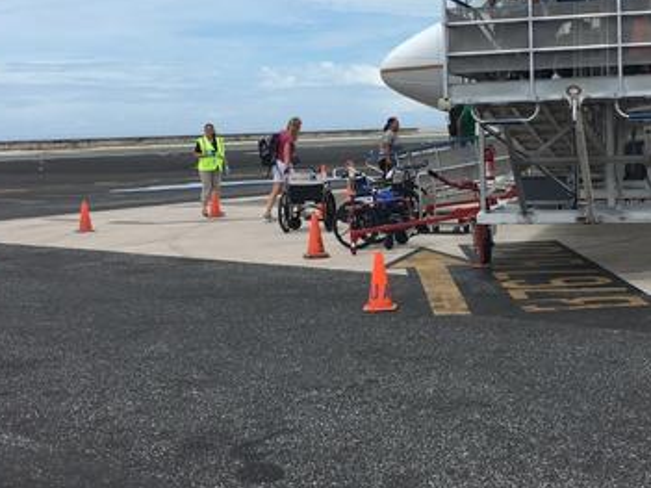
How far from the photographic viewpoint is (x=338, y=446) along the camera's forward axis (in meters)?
4.74

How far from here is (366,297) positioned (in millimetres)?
8643

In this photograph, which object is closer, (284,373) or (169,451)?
(169,451)

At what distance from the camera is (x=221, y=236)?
14.4 meters

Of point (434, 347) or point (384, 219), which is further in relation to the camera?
point (384, 219)

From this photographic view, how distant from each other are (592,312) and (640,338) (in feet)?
3.37

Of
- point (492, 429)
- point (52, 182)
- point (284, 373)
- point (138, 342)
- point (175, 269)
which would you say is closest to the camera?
point (492, 429)

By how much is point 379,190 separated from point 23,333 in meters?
5.48

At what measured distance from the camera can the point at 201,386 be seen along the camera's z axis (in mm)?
5998

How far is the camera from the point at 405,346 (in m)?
6.70

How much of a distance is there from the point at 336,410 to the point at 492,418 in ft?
3.08

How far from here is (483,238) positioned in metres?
9.85

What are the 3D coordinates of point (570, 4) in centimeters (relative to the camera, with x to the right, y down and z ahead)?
(253, -248, 873)

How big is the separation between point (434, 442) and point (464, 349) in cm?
187

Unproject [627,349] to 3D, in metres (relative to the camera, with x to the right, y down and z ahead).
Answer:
(2.18, 0.77, 6.16)

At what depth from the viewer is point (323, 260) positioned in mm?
11264

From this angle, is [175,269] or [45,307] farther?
[175,269]

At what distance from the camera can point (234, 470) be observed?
4523 mm

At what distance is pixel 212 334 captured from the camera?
7456 mm

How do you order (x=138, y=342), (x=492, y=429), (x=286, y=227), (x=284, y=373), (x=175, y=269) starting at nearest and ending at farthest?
(x=492, y=429)
(x=284, y=373)
(x=138, y=342)
(x=175, y=269)
(x=286, y=227)

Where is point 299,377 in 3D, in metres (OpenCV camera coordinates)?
(-0.16, 0.90, 6.05)

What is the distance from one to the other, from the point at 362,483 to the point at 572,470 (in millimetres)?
1006

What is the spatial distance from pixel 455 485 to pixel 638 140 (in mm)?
6572
